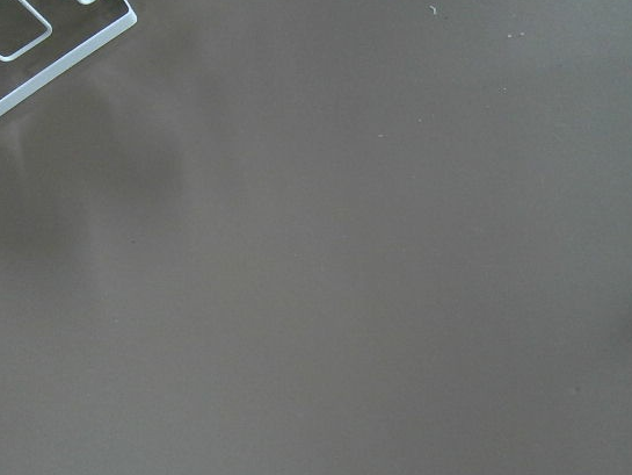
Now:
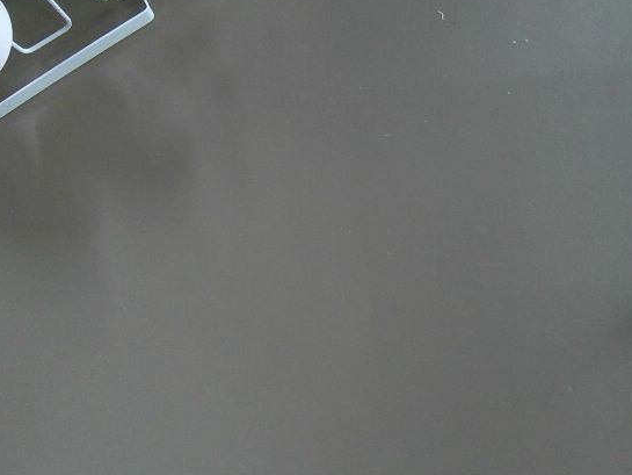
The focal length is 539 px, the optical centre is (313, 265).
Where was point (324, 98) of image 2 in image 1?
[314, 99]
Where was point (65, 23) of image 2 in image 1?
[45, 29]
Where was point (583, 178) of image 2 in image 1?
[583, 175]
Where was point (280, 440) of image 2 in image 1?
[277, 452]
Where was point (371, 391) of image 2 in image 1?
[370, 400]
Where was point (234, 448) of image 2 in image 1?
[231, 461]
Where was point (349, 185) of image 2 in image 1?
[342, 188]
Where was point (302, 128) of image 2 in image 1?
[292, 131]
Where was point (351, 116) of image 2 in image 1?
[343, 117]
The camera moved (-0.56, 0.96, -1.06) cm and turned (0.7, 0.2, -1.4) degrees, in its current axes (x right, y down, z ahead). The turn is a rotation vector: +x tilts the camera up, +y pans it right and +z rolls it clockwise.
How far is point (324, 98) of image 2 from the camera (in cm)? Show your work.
In image 1: (314, 99)
Lens distortion: small
With the camera's turn undone = (314, 99) rotated by (-0.7, -0.2, 1.4) degrees = (316, 106)
Parallax in x = 316 - 324 = -8 px, too small to triangulate
Depth ≈ 41.8 cm
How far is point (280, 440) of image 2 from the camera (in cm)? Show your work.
In image 1: (277, 452)
Lens distortion: small
With the camera's turn undone = (277, 452) rotated by (-0.7, -0.2, 1.4) degrees = (270, 458)
Parallax in y = 458 - 440 = 18 px
Pixels from centre = 458 - 265 = 193 px
Depth = (focal length · move down - pixels from centre · move ahead) / parallax = (539 · 0.96 - 193 · (-1.06)) / 18 = (517.44 - (-204.58)) / 18 = 722.02 / 18 = 40.1 cm
